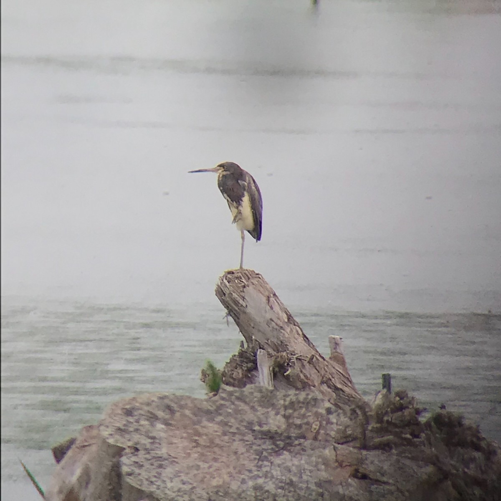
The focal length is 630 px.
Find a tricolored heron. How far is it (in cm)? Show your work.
Location: (240, 198)
Edge pixels: (224, 162), (258, 241)
Size in the image = sqrt((258 - 224)^2 + (241 - 162)^2) = 86 px
Actual size: about 29.3 cm
Depth = focal length * actual size / size in the image = 630 * 29.3 / 86 = 214.6 cm
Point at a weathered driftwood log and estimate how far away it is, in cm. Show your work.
Location: (282, 337)
Edge pixels: (222, 276), (350, 404)
Size in the image = sqrt((350 - 222)^2 + (404 - 276)^2) = 181 px
Actual size: about 57.7 cm
Depth = focal length * actual size / size in the image = 630 * 57.7 / 181 = 200.8 cm
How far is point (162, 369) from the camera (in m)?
2.262
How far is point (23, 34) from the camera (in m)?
2.205
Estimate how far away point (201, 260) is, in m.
2.233
